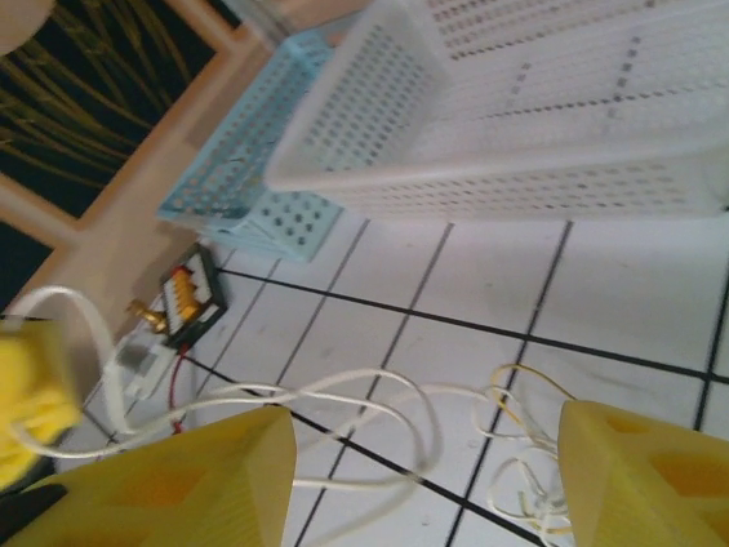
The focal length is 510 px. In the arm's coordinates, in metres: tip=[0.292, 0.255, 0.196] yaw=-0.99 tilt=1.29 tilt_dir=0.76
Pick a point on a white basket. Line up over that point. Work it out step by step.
White basket: at (563, 72)
Where the gripper would land: below the picture
Error right in the picture ≈ 0.043 m
Error up in the picture ≈ 0.366 m
Picture right, in the arm's axes = (cos(yaw), sin(yaw)) = (cos(-0.99), sin(-0.99)) = (0.549, -0.836)
Picture up, in the arm's axes = (-sin(yaw), cos(yaw)) = (0.836, 0.549)
Move = error right × picture right + error up × picture up = 0.043 × (0.549, -0.836) + 0.366 × (0.836, 0.549) = (0.330, 0.165) m
Goal = tip + move = (0.292, 0.255) + (0.330, 0.165) = (0.622, 0.420) m
Distance to move = √(0.330² + 0.165²) = 0.369 m
Lined up to begin with (within 0.02 m)? 0.369 ≥ 0.02, so no
